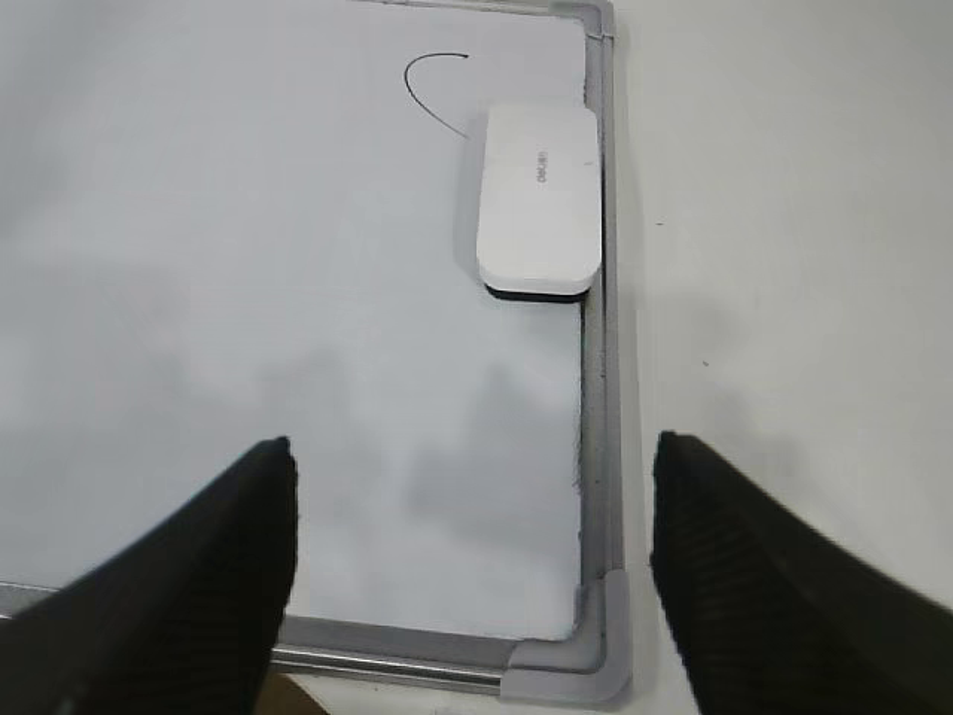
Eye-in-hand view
What would you say the width of the eraser is in mm? Roughly is fine. Return JSON.
=> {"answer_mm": 60}
